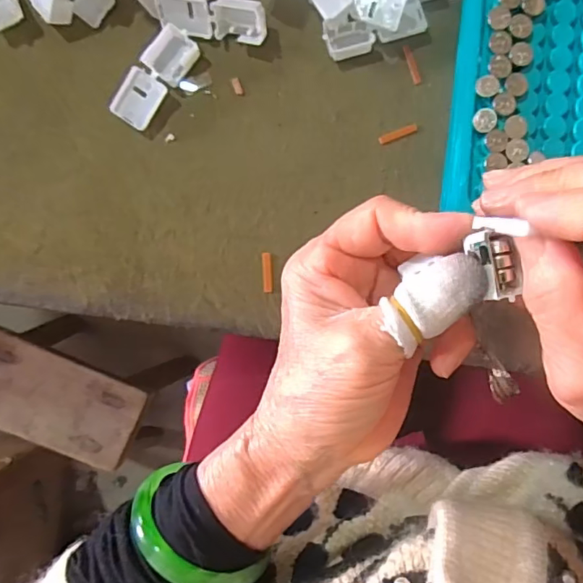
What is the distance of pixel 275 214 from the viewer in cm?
29.7

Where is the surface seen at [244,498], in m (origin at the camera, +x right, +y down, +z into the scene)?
(-0.019, 0.092, 0.229)

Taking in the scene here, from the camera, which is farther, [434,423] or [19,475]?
[19,475]

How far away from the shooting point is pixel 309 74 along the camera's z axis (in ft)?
0.967

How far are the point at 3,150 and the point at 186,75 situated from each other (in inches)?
4.04

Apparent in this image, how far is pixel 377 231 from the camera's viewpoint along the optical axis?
20.1 cm

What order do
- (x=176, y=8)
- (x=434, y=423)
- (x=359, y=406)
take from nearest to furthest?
1. (x=359, y=406)
2. (x=176, y=8)
3. (x=434, y=423)

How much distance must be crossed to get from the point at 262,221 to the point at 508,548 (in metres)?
0.207

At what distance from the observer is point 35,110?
1.000 feet

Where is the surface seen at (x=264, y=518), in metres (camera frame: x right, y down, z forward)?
(-0.011, 0.104, 0.234)

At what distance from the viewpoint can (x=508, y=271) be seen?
0.598ft

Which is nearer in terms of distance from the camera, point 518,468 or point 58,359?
point 518,468

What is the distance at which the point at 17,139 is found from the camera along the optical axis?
0.993 feet

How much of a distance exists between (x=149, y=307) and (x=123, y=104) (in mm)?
107

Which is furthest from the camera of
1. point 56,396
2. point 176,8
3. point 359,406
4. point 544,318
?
point 56,396

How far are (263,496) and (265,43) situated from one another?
235 millimetres

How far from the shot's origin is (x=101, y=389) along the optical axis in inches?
31.17

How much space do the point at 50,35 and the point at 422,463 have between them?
12.44 inches

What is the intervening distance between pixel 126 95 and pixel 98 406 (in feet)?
1.955

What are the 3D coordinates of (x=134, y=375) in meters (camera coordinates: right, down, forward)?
(-0.242, 0.137, 0.867)

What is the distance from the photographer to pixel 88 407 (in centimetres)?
78.8

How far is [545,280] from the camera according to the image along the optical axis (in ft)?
0.534
